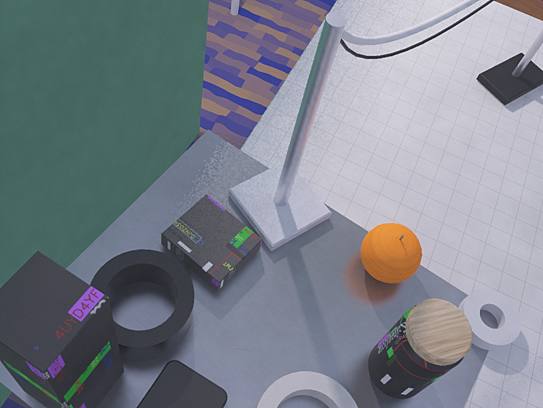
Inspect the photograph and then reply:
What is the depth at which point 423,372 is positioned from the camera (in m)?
0.559

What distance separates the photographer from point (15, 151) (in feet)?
2.944

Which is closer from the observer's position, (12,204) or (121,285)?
(121,285)

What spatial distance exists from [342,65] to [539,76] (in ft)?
1.087

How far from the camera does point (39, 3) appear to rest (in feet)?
2.597

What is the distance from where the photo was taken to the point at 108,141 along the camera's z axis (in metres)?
1.199

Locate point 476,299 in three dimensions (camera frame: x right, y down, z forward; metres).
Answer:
(0.250, 0.116, 0.705)

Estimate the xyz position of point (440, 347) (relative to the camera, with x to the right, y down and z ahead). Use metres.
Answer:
(0.158, 0.134, 0.539)

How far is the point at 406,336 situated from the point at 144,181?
108.4cm

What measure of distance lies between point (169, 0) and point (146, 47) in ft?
0.352

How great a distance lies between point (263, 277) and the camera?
69.8cm

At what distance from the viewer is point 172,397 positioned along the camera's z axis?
0.600 m

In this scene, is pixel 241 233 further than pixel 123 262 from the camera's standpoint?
Yes

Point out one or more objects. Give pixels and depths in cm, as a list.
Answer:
- jar (420, 348): 53.7 cm
- box (211, 242): 68.2 cm

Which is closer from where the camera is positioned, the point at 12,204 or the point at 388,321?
the point at 388,321

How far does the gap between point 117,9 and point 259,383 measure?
2.265 ft

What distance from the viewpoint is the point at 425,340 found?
540 millimetres

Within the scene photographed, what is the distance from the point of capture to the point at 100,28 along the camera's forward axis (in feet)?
3.186
